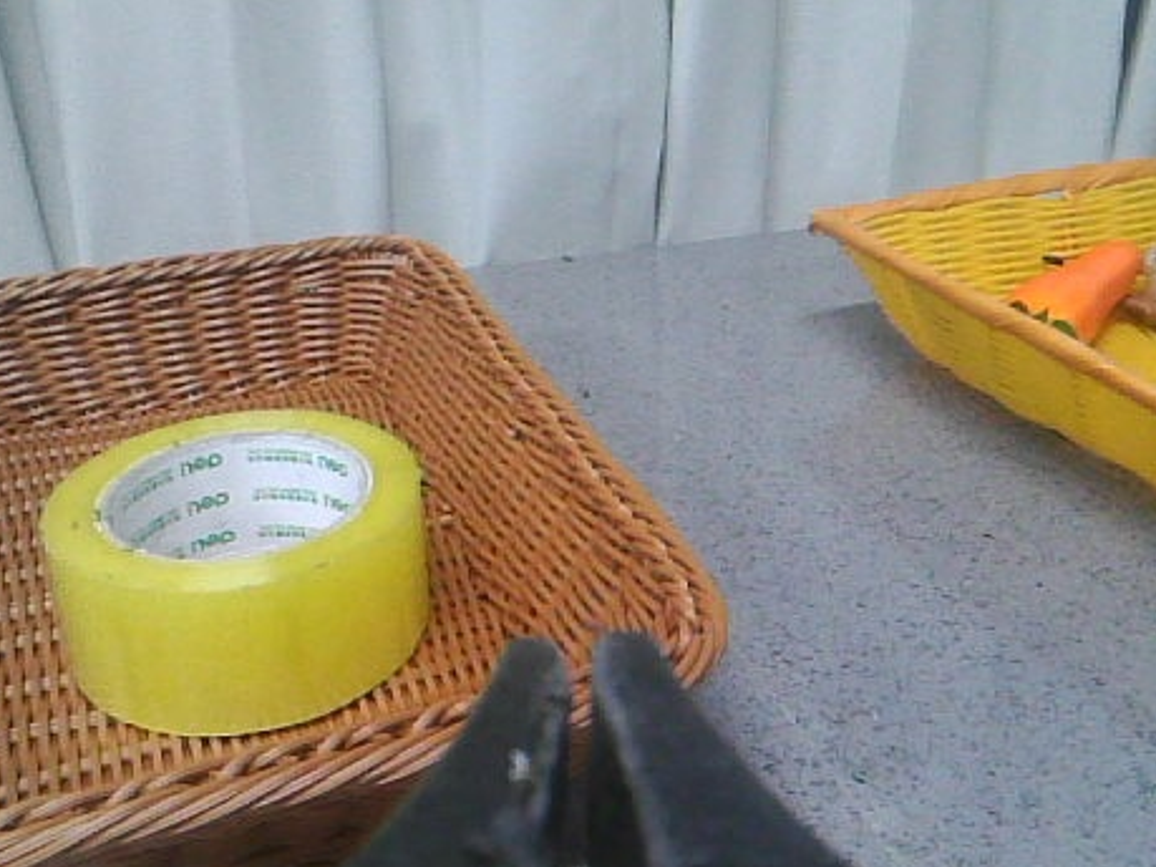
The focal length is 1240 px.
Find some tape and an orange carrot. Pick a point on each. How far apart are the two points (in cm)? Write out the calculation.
Tape: pixel (278, 520), depth ≈ 42.6 cm
Orange carrot: pixel (1071, 293), depth ≈ 57.4 cm
Gap in the image plane ≈ 34.3 cm
Depth gap = 57.4 − 42.6 = 14.8 cm
Distance = √(gap in the image plane² + depth gap²) = √(34.3² + 14.8²) = 37.4 cm
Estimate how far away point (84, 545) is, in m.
0.351
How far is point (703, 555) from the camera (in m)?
0.464
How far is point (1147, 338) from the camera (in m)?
0.624
